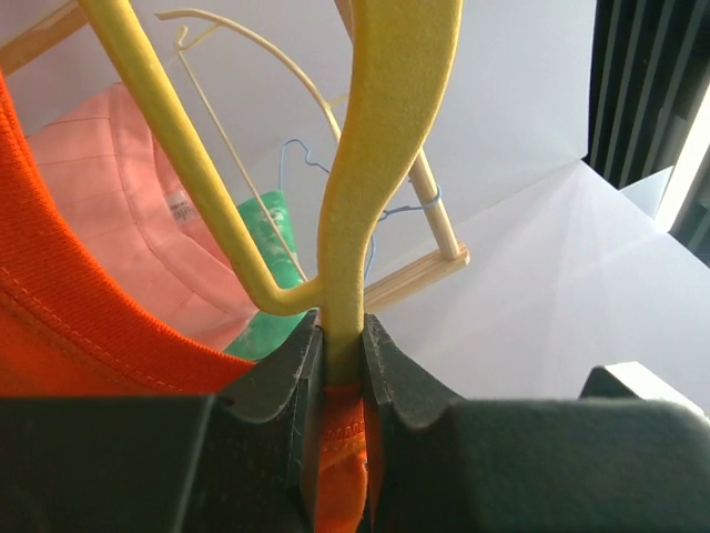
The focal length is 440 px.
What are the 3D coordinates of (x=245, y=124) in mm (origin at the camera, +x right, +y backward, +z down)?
(-154, -663, -222)

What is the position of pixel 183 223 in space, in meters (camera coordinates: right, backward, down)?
(-0.194, -0.517, -0.056)

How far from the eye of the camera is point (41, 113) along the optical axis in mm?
526

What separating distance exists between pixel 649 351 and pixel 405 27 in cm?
82.5

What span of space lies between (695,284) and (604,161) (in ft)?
9.238

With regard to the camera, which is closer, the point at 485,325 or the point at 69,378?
the point at 69,378

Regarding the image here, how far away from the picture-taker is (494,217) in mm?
976

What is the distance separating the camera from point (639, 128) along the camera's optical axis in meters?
2.599

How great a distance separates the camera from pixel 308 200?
795mm

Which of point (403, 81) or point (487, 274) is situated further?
point (487, 274)

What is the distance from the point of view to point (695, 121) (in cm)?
223.1

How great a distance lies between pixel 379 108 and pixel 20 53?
1.230 ft

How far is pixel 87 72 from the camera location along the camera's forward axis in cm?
51.7

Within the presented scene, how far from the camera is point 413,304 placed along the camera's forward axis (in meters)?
0.952

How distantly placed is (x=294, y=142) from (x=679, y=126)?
101.85 inches

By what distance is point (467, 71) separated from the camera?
2.363ft

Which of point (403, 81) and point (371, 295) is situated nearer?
point (403, 81)
